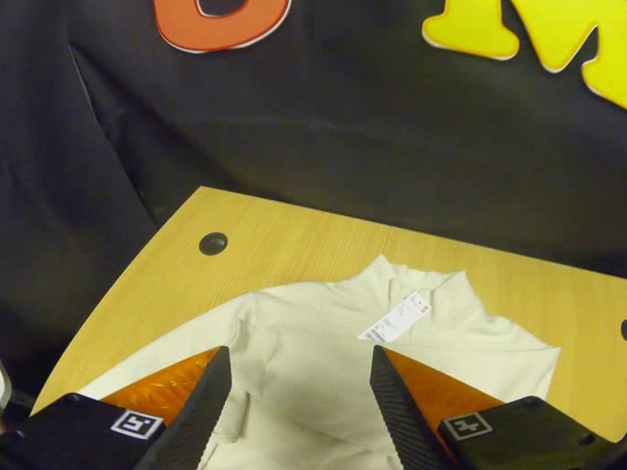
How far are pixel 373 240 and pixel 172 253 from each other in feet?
1.286

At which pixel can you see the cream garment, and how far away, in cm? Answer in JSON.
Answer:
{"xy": [319, 380], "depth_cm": 34.2}

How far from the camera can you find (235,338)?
38.7cm

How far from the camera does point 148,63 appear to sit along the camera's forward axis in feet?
1.423

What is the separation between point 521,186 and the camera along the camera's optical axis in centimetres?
37.7

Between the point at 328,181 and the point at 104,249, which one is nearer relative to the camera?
the point at 328,181

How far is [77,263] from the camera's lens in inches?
27.42

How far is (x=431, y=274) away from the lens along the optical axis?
0.459m

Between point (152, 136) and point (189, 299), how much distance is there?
1.548 feet

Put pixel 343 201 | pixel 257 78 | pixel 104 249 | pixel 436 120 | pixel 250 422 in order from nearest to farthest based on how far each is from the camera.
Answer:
1. pixel 250 422
2. pixel 436 120
3. pixel 257 78
4. pixel 343 201
5. pixel 104 249

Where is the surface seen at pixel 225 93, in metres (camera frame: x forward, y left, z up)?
(0.458, 0.157, 0.291)

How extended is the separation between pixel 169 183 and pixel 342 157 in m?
0.534

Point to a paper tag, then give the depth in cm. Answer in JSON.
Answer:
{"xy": [394, 318], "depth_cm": 40.5}

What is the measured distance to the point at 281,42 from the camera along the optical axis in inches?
13.73

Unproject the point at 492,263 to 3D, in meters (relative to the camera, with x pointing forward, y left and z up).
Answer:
(0.474, -0.334, -0.061)

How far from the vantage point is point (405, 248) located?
1.705 feet

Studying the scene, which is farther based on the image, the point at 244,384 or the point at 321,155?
the point at 321,155

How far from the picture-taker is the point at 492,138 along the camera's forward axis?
34.4 centimetres

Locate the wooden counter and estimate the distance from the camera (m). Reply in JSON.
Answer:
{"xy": [282, 248], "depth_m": 0.535}

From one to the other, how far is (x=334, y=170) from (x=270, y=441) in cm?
49.4
